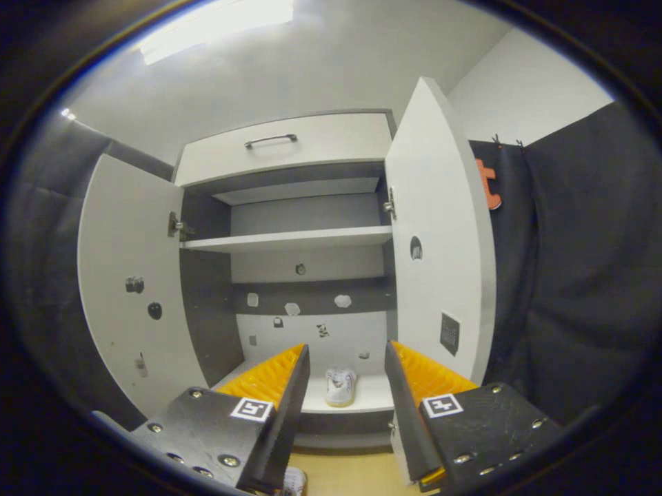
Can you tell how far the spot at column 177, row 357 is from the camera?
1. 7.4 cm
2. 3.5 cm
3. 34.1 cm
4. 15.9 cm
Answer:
3
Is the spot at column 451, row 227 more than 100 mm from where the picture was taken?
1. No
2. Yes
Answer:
2
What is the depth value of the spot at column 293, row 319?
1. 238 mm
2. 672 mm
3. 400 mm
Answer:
2
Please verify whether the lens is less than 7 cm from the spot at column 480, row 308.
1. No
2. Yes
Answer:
1
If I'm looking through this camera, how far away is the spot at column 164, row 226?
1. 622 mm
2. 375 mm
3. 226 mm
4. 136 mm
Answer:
2
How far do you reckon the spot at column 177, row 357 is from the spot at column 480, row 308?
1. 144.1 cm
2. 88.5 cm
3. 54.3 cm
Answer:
3
